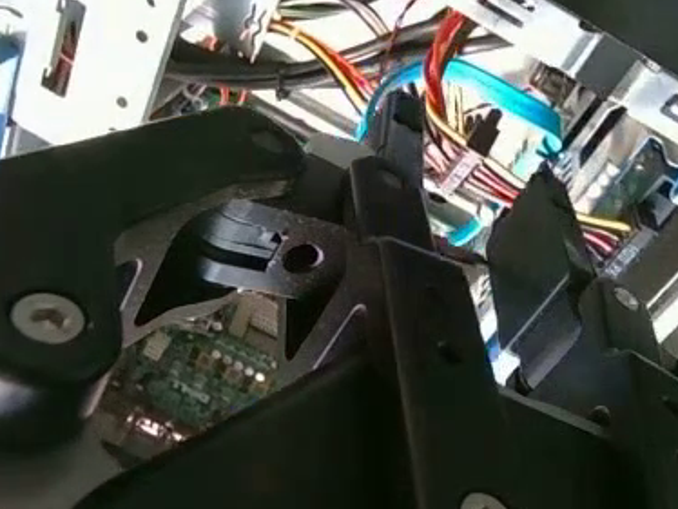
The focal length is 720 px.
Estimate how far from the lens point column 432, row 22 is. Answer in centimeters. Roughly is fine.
25cm
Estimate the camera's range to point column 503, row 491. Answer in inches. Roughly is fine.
3in
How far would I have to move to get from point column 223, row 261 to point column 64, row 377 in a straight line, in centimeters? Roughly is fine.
4cm
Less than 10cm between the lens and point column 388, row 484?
yes
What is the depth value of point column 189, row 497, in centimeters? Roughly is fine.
6cm
